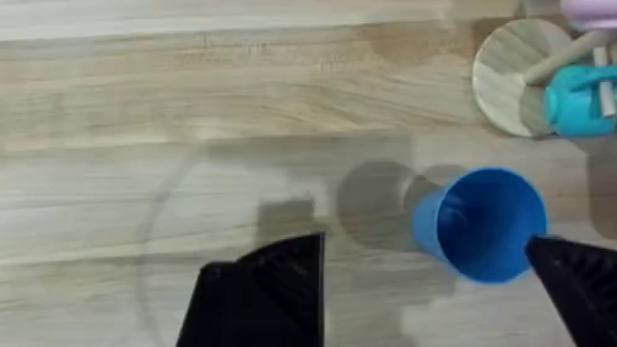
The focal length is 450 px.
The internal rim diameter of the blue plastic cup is 69 millimeters.
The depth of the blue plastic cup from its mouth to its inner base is 98 millimeters.
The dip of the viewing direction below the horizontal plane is 84 degrees.
